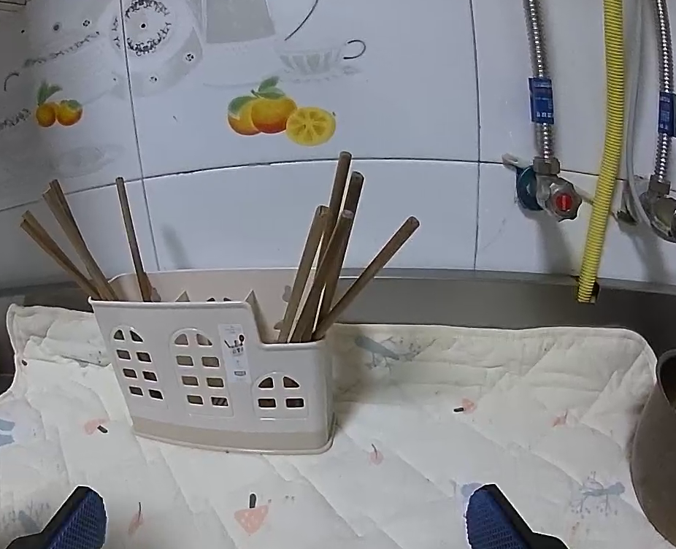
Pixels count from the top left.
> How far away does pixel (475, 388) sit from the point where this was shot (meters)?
I'd estimate 0.420 meters.
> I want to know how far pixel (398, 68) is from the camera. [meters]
The depth is 0.380 meters.
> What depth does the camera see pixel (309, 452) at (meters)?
Somewhere near 0.354 meters.
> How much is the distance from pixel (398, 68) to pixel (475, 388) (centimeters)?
Somewhere around 31.0 centimeters.
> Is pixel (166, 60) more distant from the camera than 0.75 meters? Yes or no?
No.
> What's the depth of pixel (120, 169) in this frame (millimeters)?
About 426 millimeters from the camera.
